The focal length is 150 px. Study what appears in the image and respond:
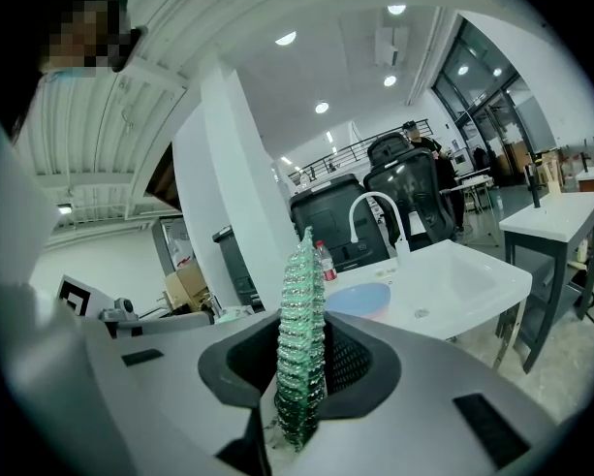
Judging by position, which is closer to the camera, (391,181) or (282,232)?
(282,232)

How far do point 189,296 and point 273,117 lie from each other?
5.338 m

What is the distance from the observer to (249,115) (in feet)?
2.534

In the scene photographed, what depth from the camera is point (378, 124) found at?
4358 mm

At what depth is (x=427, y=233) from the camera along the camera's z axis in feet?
2.530

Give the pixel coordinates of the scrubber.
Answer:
[301,348]

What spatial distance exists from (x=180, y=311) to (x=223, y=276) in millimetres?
520

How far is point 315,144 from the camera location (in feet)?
18.025

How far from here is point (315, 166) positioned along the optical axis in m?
5.617

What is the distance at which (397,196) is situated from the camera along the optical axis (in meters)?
0.889

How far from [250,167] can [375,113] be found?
6.712m

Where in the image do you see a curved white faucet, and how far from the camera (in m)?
[403, 246], 0.528 m

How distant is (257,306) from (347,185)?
119.3cm

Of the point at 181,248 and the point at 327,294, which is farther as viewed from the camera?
the point at 181,248

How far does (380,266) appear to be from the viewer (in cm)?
63.3

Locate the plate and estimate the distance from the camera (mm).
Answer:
[357,301], 501 mm

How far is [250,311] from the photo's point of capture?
2.354 ft

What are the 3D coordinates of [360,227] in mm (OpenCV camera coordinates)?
(415, -70, 899)

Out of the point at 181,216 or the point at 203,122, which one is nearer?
the point at 203,122

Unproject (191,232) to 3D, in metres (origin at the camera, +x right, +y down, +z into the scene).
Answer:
(-1.002, -0.056, 1.220)
